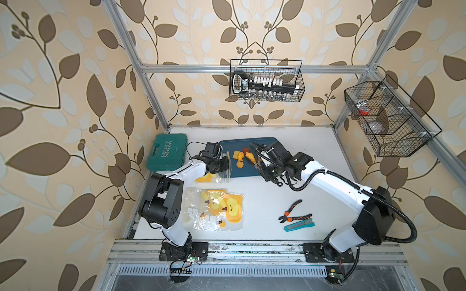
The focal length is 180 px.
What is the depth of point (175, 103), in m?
1.125
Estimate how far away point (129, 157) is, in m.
0.882
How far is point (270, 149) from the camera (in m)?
0.632
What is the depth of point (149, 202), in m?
0.485
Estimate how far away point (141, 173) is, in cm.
99.3
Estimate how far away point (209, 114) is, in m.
1.196
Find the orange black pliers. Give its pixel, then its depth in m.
(286, 217), 0.839 m
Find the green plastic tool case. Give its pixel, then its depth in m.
(169, 150), 1.036 m
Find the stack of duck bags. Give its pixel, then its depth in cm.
(212, 209), 85.4 cm
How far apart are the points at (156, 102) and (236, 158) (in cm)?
60.0
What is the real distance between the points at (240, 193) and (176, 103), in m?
0.683
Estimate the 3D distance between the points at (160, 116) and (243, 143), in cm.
58.1
